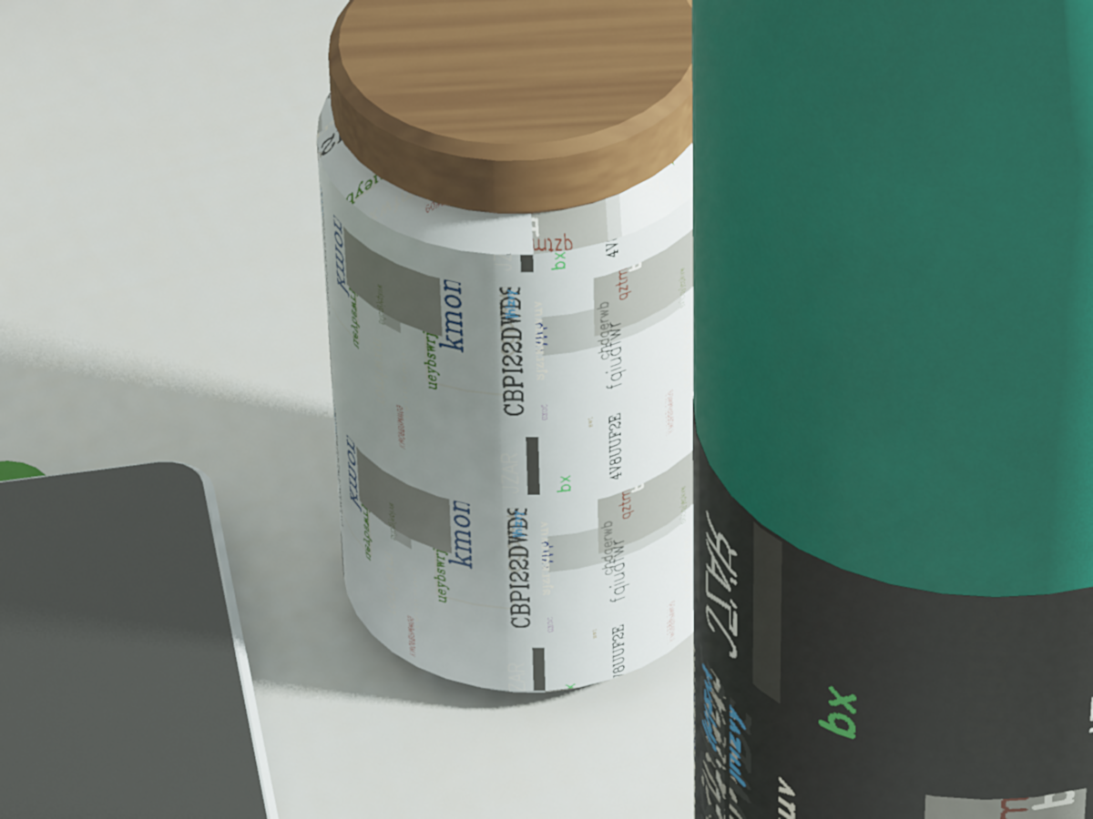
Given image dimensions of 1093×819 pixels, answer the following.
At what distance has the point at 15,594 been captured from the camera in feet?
3.145

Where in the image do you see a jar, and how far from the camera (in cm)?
(513, 331), 88.8 cm

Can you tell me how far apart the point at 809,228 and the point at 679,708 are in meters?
0.252

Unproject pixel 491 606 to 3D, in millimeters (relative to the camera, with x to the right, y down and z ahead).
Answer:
(-10, 36, 930)

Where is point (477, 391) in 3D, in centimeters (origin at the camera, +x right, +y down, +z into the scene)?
(-1.2, -0.3, 89.8)

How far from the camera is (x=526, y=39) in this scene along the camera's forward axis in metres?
0.891

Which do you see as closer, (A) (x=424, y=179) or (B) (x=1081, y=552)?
(B) (x=1081, y=552)

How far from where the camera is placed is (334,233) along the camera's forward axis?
0.901m

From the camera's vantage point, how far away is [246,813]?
913 mm

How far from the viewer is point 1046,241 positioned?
0.696 metres

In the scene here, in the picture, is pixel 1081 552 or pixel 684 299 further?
pixel 684 299

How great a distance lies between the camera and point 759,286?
28.48 inches

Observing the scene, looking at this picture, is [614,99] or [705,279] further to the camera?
[614,99]

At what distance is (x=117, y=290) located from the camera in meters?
1.045

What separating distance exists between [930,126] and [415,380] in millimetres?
228

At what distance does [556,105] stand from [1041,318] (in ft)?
0.615

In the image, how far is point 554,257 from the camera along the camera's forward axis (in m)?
0.878
